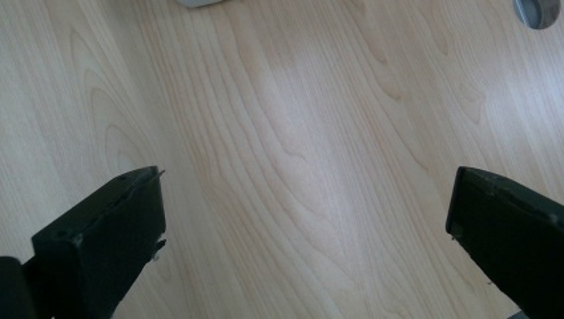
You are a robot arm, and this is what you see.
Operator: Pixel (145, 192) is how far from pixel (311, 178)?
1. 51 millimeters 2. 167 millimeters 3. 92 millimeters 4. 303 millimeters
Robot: 2
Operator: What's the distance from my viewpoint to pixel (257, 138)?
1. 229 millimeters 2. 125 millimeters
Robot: 1
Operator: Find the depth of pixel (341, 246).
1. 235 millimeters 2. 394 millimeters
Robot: 1
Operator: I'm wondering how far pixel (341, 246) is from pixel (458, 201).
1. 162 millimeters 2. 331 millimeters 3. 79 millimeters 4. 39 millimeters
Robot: 1
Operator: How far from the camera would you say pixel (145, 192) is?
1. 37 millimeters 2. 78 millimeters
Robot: 2
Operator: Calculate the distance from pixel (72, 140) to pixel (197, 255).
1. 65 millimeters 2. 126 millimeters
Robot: 2
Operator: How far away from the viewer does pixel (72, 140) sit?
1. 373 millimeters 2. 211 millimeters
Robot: 2
